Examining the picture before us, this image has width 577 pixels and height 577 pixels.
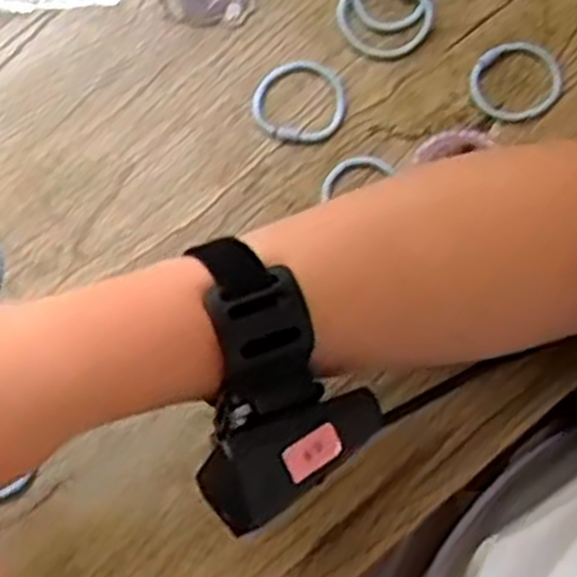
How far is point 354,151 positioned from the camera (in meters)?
0.473

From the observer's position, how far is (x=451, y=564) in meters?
0.496

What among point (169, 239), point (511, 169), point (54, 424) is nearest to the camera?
point (54, 424)

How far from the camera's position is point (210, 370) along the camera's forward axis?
0.325 m

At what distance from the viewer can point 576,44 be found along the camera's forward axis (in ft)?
1.620

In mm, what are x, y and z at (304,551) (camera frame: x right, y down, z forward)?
(7, 121, 430)

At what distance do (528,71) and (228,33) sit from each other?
165mm

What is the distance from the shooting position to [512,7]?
19.48 inches

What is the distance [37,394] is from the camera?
0.307 m

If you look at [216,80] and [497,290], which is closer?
[497,290]

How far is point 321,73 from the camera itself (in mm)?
480

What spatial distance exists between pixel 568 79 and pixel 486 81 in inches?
1.86

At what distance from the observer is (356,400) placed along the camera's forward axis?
35.7 cm

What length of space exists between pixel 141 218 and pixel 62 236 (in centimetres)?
4.1

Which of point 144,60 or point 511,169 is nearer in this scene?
point 511,169

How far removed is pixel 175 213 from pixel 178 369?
0.506 feet

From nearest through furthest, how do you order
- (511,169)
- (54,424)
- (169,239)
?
(54,424) → (511,169) → (169,239)

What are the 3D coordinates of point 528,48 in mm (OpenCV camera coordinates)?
(131, -131, 487)

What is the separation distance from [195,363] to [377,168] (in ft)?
0.621

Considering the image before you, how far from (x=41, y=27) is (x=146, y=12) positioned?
0.058 metres

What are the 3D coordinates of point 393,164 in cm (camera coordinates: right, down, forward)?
(5.5, -6.6, 47.4)

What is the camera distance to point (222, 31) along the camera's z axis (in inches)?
18.95

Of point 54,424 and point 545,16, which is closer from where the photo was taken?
point 54,424
